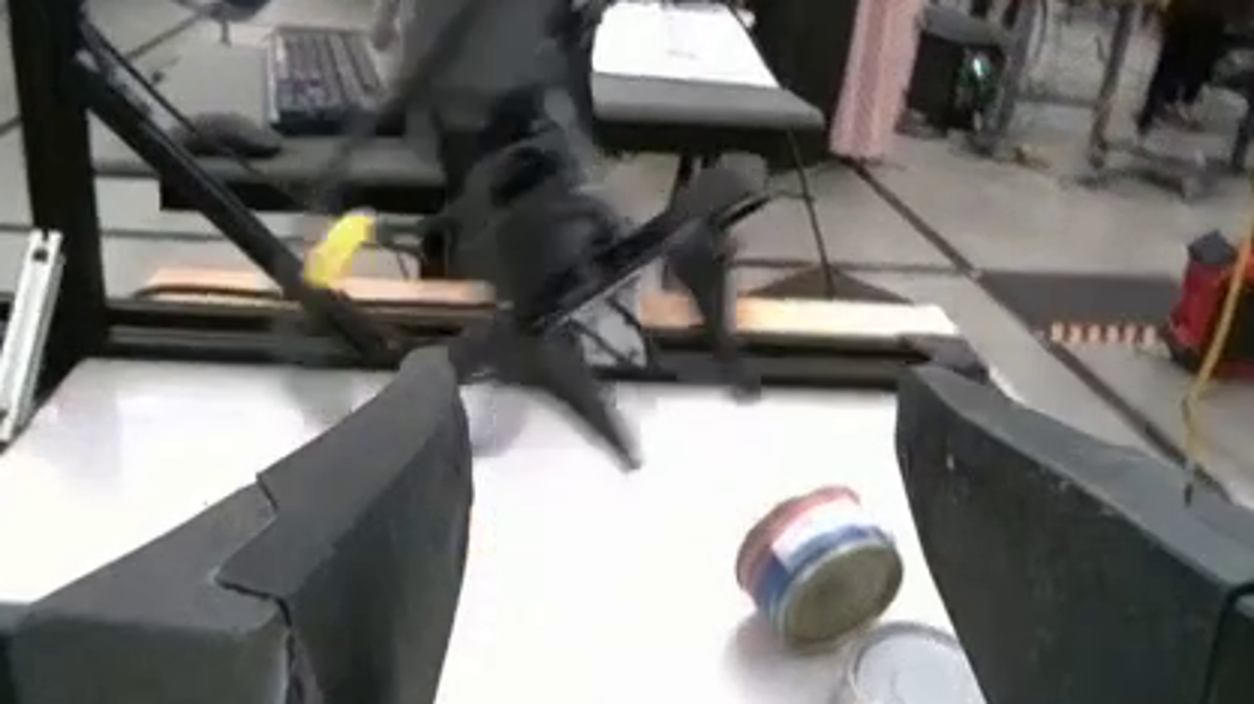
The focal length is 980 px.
The real width of the tin located at [816, 570] is roughly 77 mm.
